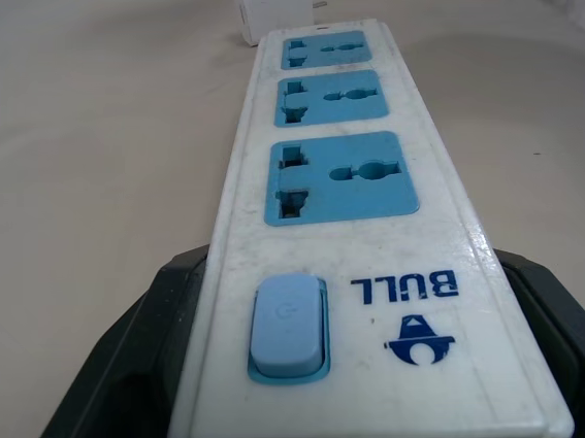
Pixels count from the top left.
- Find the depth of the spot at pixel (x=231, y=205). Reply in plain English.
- Looking through the camera, the spot at pixel (x=231, y=205) is about 0.089 m away.
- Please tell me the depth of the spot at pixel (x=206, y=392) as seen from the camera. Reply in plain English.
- Looking through the camera, the spot at pixel (x=206, y=392) is about 0.059 m away.
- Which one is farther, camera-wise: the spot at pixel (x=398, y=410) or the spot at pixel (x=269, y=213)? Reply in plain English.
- Checking the spot at pixel (x=398, y=410) against the spot at pixel (x=269, y=213), the farther from the camera turns out to be the spot at pixel (x=269, y=213).
